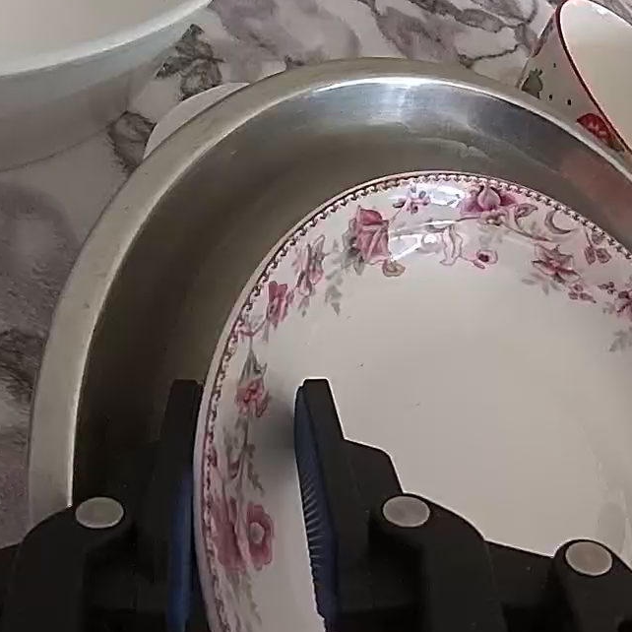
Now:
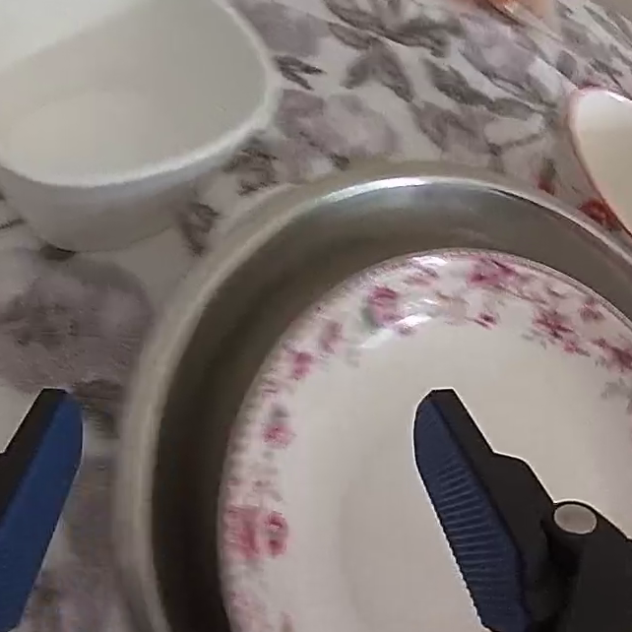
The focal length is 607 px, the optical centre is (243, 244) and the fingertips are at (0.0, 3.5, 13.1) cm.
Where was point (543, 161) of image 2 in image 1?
[529, 73]
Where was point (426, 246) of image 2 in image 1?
[413, 164]
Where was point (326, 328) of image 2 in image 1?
[307, 259]
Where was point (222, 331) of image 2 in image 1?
[161, 268]
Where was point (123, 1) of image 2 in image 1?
out of view
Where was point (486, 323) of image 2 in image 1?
[482, 263]
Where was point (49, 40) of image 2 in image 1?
out of view
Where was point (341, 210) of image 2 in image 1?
[306, 114]
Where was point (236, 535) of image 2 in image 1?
[216, 538]
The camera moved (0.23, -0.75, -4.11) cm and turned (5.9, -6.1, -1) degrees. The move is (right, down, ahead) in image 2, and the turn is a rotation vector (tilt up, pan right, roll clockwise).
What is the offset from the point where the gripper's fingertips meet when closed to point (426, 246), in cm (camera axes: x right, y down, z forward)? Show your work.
Match in image 1: (413, 164)
Lens distortion: small
With the camera's turn undone = (413, 164) rotated by (-5.9, 6.1, 1) degrees = (484, 229)
Disparity in x = 484 - 426 = 58 px
Pixels from centre = 484 - 243 = 241 px
Depth = (focal length * move right - pixels from centre * move ahead) / disparity = (607 * 0.23 - 241 * (-4.11)) / 58 = (139.61 - (-990.51)) / 58 = 1130.12 / 58 = 19.5 cm
Right of the camera: about 6.1 cm
Down from the camera: about 0.1 cm
Offset = (right, down, depth) - fingertips = (6.1, 0.1, 19.5) - (0.0, 3.5, 13.1) = (6.1, -3.4, 6.4) cm
Would the fingertips close on that exact spot? no
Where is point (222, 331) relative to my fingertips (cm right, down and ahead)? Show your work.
Match in image 1: (161, 268)
Lens distortion: small
With the camera's turn undone = (161, 268) rotated by (-5.9, 6.1, 1) degrees = (225, 330)
Disparity in x = 225 - 222 = 3 px, too small to triangulate
Depth: about 16.7 cm
Right of the camera = (x - centre x) * depth / focal length = (222 - 243) * 16.7 / 607 = -0.6 cm
Down from the camera = (y - centre y) * depth / focal length = (331 - 244) * 16.7 / 607 = 2.4 cm
Offset = (right, down, depth) - fingertips = (-0.6, 2.4, 16.7) - (0.0, 3.5, 13.1) = (-0.6, -1.1, 3.6) cm
Would the fingertips close on that exact spot? no
